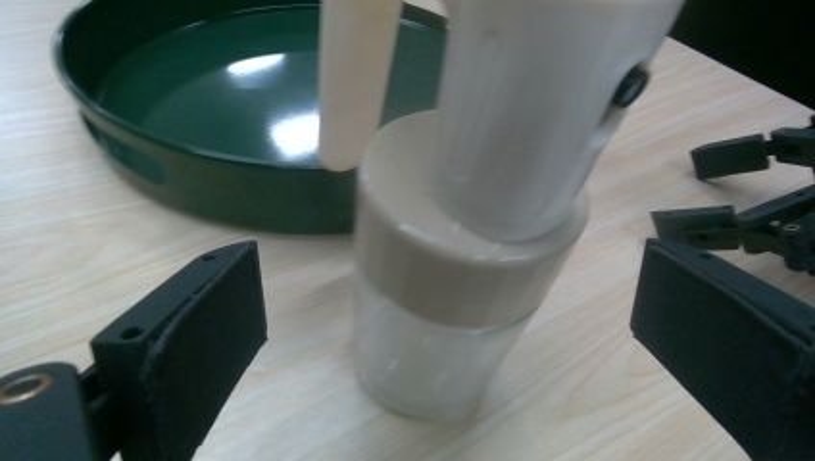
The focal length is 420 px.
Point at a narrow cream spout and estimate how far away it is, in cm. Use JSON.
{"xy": [358, 22], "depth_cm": 12.3}
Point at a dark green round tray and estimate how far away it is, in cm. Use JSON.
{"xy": [187, 72], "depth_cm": 31.5}
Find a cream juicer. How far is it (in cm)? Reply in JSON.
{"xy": [477, 166], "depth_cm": 8.7}
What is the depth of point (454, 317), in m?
0.107
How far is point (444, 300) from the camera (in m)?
0.103
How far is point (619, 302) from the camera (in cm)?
21.6
